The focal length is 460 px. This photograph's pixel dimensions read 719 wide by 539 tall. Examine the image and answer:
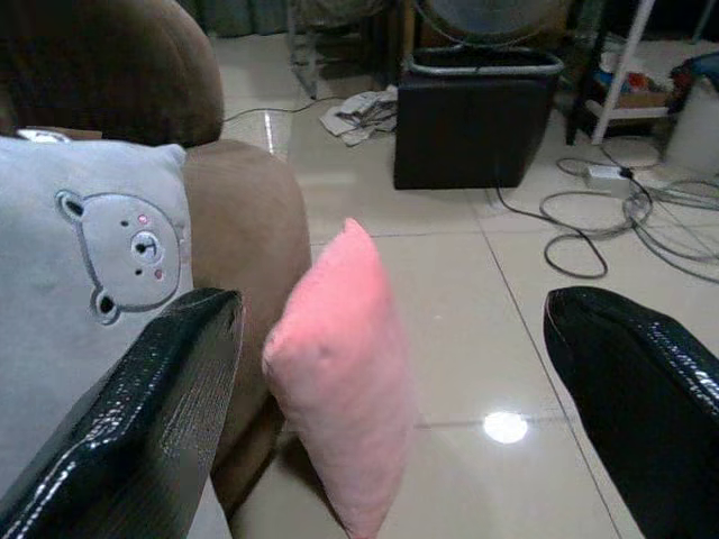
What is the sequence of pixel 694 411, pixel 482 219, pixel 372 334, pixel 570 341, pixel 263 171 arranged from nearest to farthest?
pixel 694 411, pixel 570 341, pixel 372 334, pixel 263 171, pixel 482 219

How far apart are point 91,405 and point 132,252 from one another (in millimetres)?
254

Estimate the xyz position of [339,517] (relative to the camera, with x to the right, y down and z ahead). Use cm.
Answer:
(-2.6, 35.9, 64.9)

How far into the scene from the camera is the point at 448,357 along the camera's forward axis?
2.849ft

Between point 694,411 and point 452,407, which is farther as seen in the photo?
point 452,407

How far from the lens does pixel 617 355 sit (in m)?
0.08

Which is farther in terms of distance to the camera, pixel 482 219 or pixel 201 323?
pixel 482 219

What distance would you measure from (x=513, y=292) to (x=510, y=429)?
34.1 cm

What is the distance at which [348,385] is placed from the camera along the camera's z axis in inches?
19.31

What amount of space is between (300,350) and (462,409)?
1.467 feet

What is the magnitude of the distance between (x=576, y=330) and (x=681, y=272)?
47.09 inches

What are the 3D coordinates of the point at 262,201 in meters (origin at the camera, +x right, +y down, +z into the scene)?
(-0.127, -0.085, 0.603)

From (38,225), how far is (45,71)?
1.875 ft

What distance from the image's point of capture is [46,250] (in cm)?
24.1

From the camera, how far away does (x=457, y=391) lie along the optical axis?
813 mm

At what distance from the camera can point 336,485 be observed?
563 millimetres

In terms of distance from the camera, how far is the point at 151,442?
5.9cm

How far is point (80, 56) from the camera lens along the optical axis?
661 mm

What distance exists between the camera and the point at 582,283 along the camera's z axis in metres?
1.03

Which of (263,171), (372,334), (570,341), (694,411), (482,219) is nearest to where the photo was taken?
(694,411)

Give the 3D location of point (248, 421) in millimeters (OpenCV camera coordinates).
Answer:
(-139, 199, 581)

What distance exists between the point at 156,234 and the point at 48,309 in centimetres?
8.6

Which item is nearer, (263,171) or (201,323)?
(201,323)
